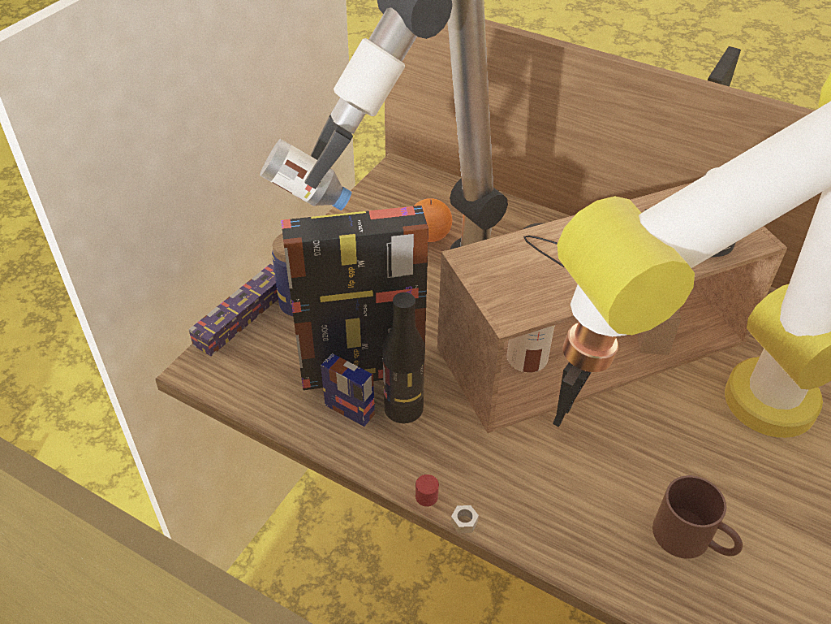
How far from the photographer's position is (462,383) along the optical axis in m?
1.294

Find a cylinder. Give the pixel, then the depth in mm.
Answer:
[427, 490], 1143 mm

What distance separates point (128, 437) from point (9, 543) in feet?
2.452

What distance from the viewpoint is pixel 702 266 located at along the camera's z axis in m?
1.204

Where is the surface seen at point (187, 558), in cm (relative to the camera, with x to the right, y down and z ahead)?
(-15.5, 16.8, 57.3)

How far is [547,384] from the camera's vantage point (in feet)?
4.285

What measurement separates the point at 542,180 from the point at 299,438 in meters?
0.691

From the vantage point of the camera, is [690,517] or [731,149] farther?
[731,149]

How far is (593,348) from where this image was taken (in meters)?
0.973

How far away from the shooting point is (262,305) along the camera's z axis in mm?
1407

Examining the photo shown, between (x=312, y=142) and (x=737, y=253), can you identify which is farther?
(x=312, y=142)

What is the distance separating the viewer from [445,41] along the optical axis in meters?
1.505

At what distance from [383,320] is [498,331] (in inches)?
7.62

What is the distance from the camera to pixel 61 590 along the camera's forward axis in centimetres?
78.8

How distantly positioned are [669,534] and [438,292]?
0.567m

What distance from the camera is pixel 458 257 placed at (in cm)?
121.0

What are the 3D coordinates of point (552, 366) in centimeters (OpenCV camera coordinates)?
(21.6, 8.7, 133.2)

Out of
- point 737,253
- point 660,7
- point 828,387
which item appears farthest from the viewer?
point 660,7

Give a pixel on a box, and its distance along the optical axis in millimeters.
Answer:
(353,283), 1160 millimeters
